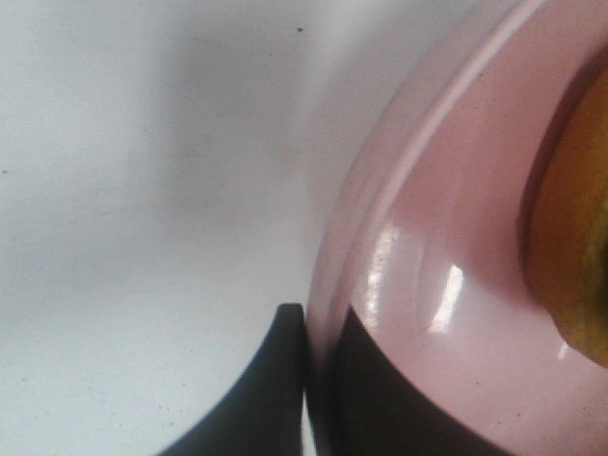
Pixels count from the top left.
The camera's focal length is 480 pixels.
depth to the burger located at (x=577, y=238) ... 0.129 m
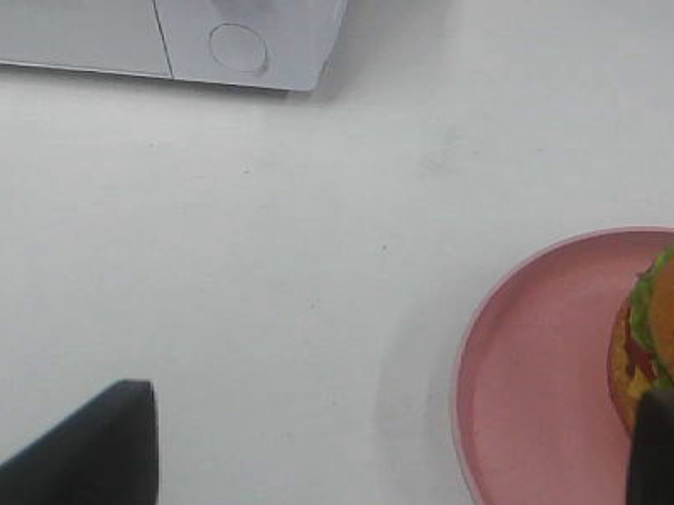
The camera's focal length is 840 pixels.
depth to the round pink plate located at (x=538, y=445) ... 0.382 m
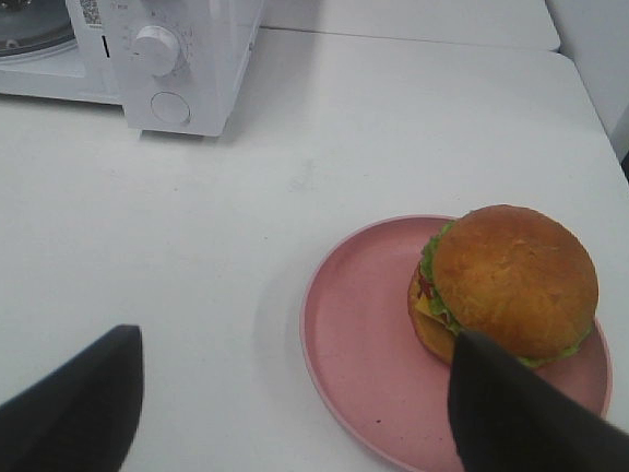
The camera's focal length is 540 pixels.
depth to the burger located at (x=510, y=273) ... 0.335 m
